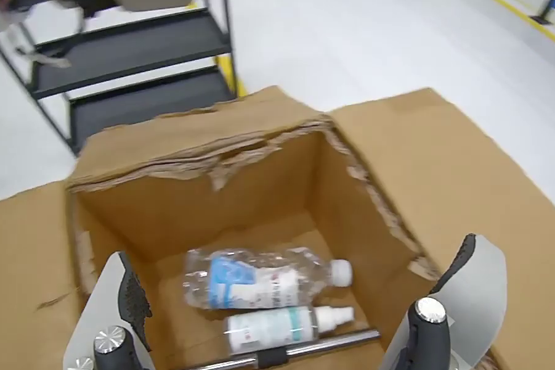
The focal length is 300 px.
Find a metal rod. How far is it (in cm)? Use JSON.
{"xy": [276, 356], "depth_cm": 30.0}
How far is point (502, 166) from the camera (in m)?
0.276
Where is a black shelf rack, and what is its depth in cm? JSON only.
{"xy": [133, 43], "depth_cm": 121.6}
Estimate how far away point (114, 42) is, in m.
1.219
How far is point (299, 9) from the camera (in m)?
2.075
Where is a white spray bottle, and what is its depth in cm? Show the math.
Location: (282, 325)
Edges: (226, 336), (353, 314)
Size in pixels = sqrt((353 - 226)**2 + (336 - 314)**2) = 129 px
Actual size ~ 13.5 cm
Distance = focal length * actual size / size in pixels = 300 * 13.5 / 129 = 31.4 cm
